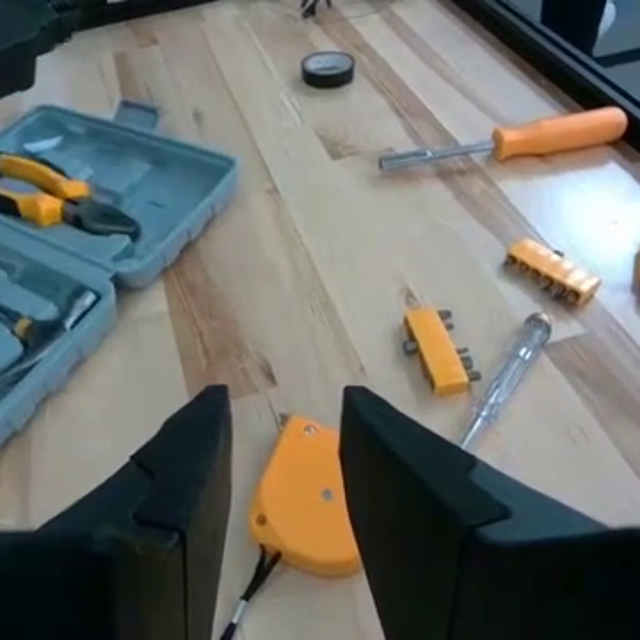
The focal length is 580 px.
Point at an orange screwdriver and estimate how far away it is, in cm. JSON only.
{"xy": [594, 127], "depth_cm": 39.1}
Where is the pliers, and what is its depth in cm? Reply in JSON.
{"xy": [54, 207], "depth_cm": 38.5}
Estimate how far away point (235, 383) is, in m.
0.309
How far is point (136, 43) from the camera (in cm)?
57.9
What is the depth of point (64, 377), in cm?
31.6
